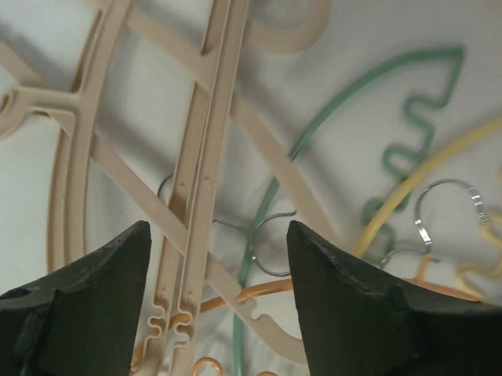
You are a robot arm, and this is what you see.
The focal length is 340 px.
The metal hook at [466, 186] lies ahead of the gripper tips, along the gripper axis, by 9.8 cm.
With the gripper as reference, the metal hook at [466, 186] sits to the right.
